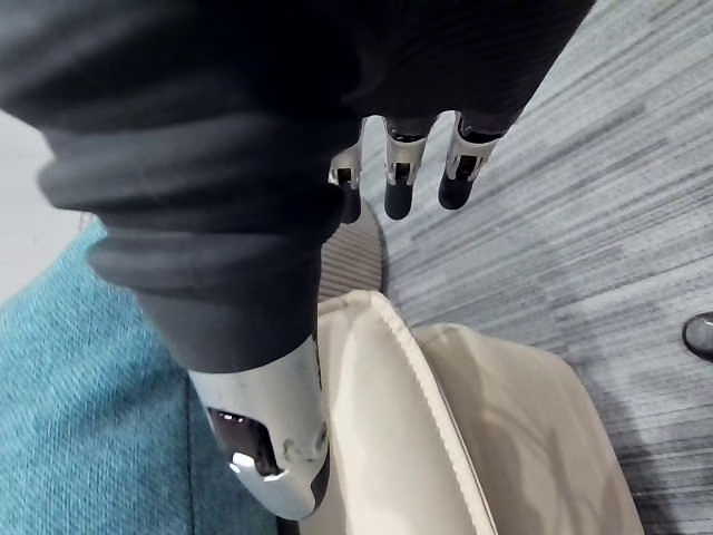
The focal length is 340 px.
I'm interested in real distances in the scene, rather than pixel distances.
Work out how far the point at (668, 437) is from the point at (271, 332). Answer: 59.1 cm
Work out how far the point at (616, 261) is from the point at (354, 125). Answer: 60.0 cm
Work out how far the point at (470, 299) is from the point at (129, 271). Answer: 61.7 cm
In this picture, how far from the camera is the point at (668, 437)? Answer: 42.5 cm
Which is closest to the camera between the point at (585, 230) and the point at (129, 271)? Answer: The point at (129, 271)
